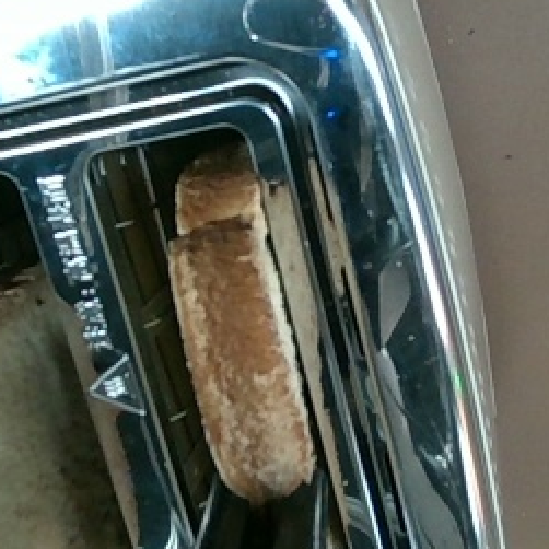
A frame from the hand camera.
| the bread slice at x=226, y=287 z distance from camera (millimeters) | 152 |
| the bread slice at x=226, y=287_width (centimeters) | 2 |
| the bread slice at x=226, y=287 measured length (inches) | 3 |
